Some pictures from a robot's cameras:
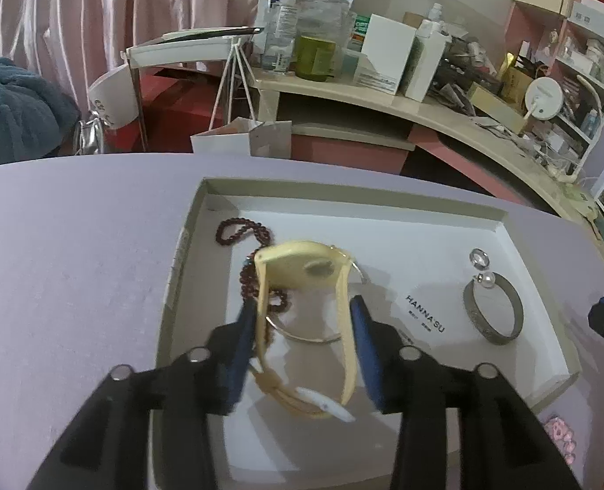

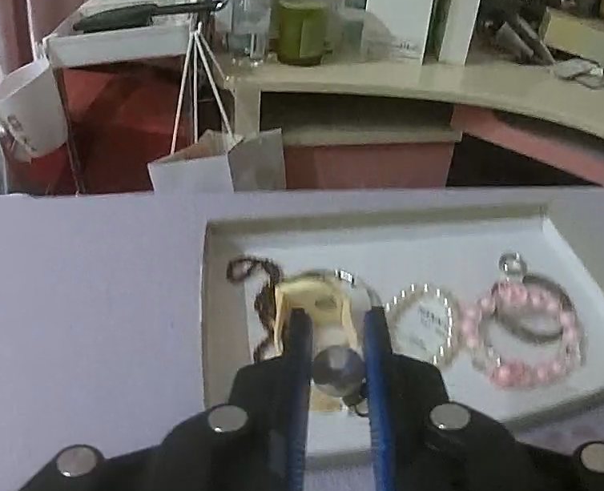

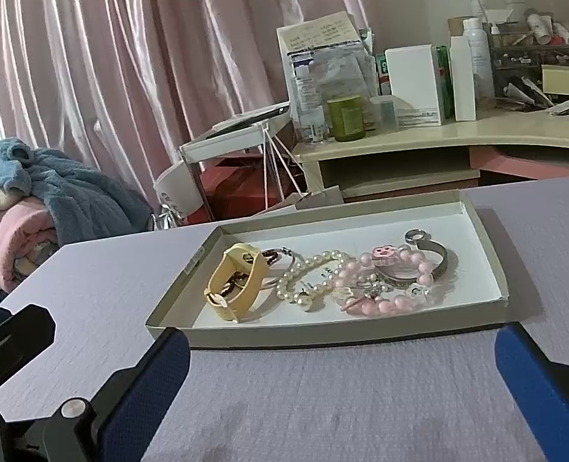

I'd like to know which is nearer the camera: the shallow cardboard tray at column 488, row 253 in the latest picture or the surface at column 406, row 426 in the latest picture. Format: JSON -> {"value": "surface at column 406, row 426 in the latest picture"}
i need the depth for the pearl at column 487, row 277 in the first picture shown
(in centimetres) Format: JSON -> {"value_cm": 19.3}
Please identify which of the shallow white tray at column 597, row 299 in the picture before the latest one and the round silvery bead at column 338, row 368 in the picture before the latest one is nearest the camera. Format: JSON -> {"value": "round silvery bead"}
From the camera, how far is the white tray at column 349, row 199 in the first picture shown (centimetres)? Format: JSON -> {"value_cm": 20.5}
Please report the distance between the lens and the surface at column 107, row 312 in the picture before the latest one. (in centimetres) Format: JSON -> {"value_cm": 32.2}
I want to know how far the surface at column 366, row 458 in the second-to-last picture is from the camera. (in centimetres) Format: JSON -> {"value_cm": 24.1}
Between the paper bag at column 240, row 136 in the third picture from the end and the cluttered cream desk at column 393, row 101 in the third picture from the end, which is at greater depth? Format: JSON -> {"value": "cluttered cream desk"}
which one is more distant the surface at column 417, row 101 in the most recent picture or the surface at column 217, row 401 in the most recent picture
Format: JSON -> {"value": "surface at column 417, row 101 in the most recent picture"}
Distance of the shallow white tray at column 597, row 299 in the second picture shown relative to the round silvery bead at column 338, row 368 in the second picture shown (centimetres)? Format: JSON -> {"value_cm": 31.2}
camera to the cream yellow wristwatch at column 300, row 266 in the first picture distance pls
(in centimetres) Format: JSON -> {"value_cm": 13.3}
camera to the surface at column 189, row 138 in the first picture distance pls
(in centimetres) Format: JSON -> {"value_cm": 48.5}
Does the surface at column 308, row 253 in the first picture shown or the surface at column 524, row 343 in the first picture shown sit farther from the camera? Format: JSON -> {"value": "surface at column 524, row 343 in the first picture shown"}
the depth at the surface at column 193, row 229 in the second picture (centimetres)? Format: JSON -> {"value_cm": 39.6}
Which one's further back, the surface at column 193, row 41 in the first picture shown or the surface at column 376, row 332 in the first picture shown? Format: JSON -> {"value": "surface at column 193, row 41 in the first picture shown"}
